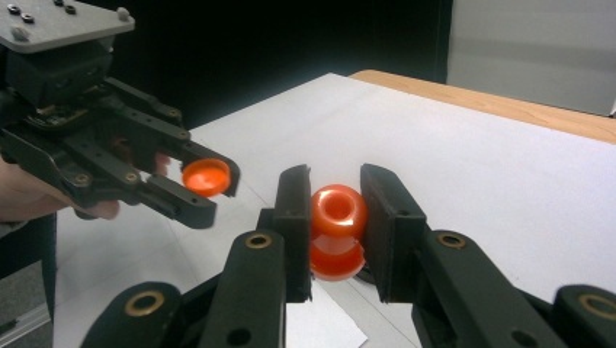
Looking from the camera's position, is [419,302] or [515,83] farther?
[515,83]

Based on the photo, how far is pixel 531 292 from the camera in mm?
206

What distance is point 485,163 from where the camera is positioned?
323 mm

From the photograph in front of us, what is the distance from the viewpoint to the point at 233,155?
0.425m

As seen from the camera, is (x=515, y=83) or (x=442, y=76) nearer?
(x=515, y=83)

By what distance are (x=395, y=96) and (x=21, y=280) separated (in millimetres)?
1614

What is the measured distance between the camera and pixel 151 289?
0.060 metres

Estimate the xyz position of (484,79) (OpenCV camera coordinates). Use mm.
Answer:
(887, -475, 1573)

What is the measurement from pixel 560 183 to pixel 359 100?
0.290 meters

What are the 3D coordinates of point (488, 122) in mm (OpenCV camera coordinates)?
(223, -63, 386)

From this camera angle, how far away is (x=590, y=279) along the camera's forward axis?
8.11 inches

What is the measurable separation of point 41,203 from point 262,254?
0.745 feet

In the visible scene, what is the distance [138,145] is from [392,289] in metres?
0.193

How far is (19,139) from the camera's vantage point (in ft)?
0.524

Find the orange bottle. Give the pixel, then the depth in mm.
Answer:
(337,231), 90 mm

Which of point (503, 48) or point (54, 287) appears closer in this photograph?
point (54, 287)

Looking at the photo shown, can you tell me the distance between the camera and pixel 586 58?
50.14 inches

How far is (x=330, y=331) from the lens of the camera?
208 millimetres
